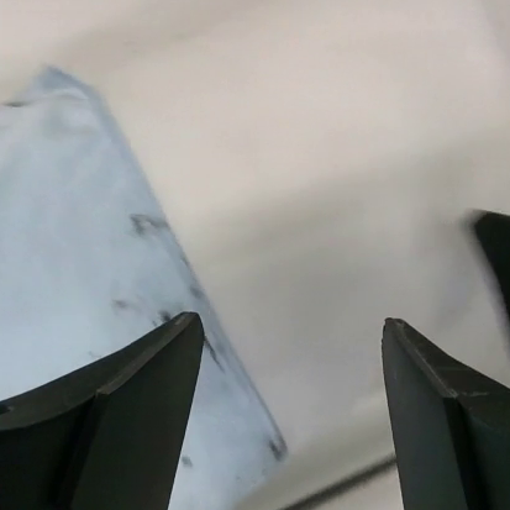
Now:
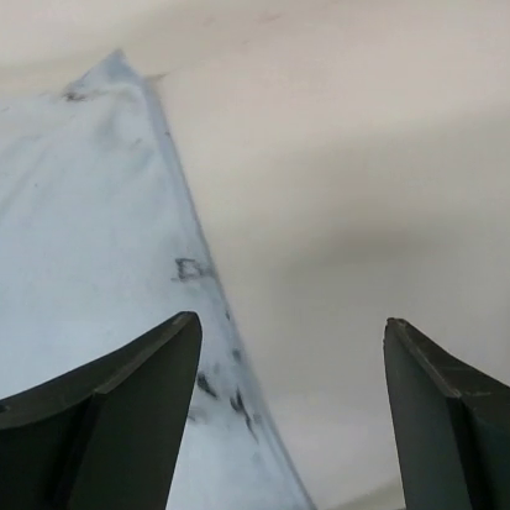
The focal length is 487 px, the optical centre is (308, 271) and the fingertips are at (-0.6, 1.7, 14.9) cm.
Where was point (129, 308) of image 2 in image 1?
[95, 263]
